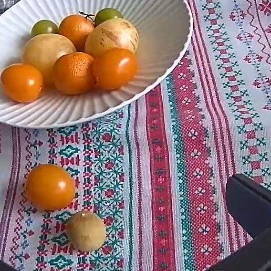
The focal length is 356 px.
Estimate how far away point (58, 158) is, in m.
0.274
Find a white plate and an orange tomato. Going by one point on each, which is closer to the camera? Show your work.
White plate: at (18, 115), depth: about 27.4 cm
Orange tomato: at (49, 186), depth: about 23.7 cm
Compare the depths: 23.7 < 27.4
Closer to the camera: orange tomato
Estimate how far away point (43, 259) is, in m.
0.222
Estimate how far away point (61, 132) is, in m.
0.281
